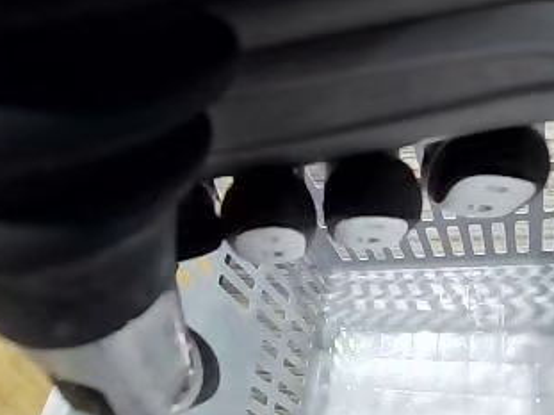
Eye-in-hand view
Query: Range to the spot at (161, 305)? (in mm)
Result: 76
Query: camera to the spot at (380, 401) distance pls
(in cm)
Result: 34.5
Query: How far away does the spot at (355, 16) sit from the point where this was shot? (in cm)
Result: 7.2
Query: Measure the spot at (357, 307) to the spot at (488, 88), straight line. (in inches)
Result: 12.7
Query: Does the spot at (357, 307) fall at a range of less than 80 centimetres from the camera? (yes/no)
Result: Yes
